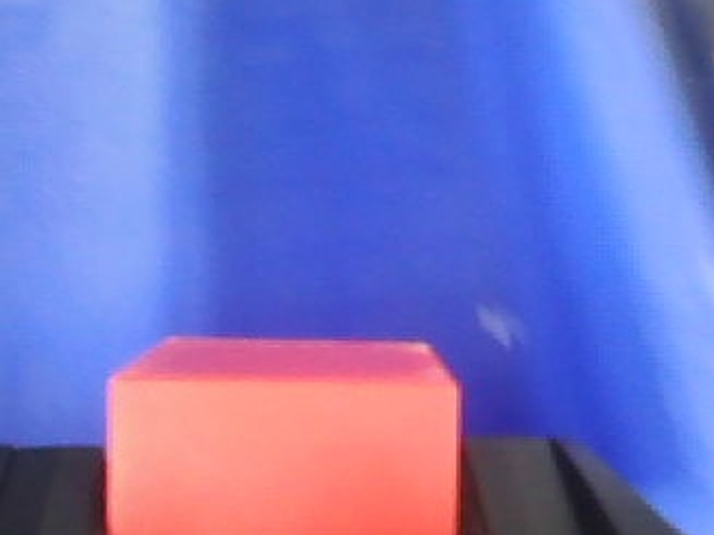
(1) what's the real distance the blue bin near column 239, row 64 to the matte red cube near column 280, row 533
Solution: 15.6 inches
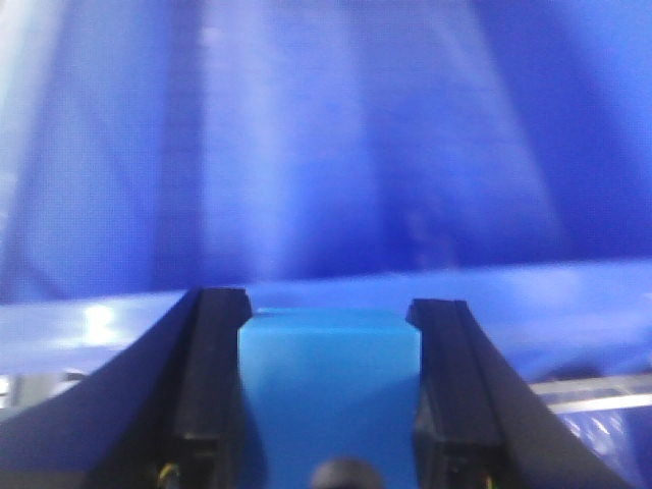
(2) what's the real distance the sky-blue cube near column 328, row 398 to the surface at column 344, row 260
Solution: 10.7 inches
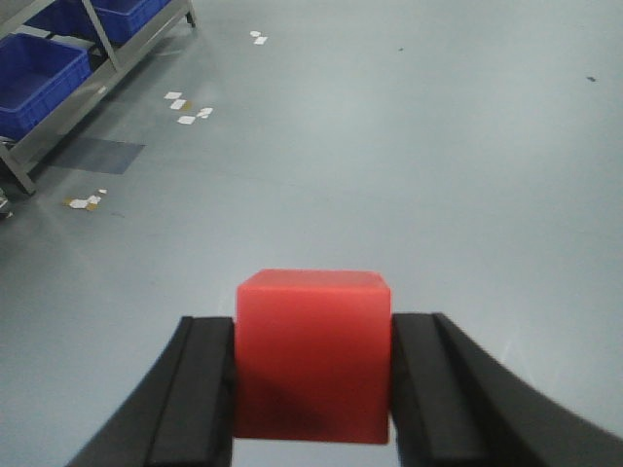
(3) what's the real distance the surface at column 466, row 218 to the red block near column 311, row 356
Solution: 54.8 inches
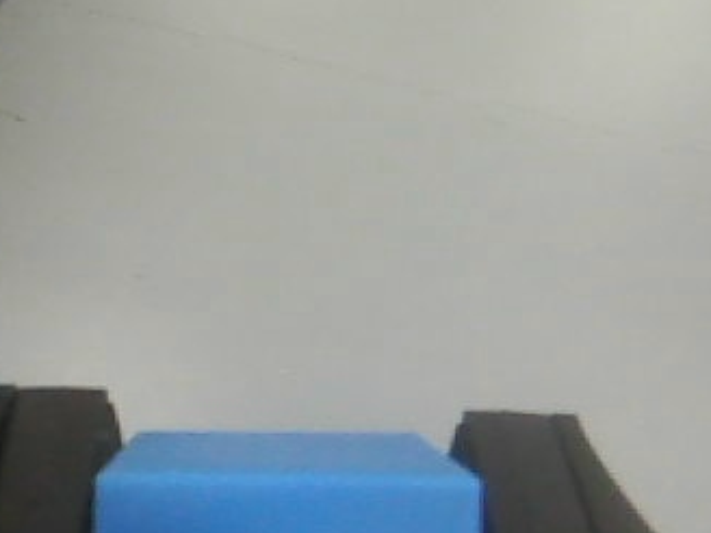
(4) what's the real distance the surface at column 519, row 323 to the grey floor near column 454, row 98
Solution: 14.0 inches
